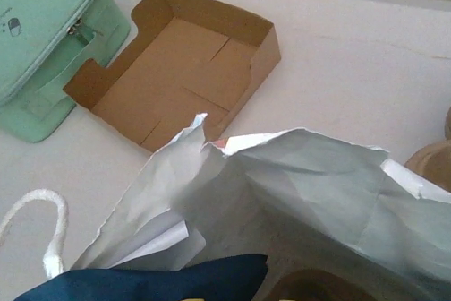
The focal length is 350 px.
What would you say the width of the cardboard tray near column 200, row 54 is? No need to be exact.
22 centimetres
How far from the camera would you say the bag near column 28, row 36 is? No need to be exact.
48 centimetres
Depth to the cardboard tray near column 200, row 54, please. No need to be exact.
49 centimetres
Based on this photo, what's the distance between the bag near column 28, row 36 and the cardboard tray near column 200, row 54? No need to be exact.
24 centimetres
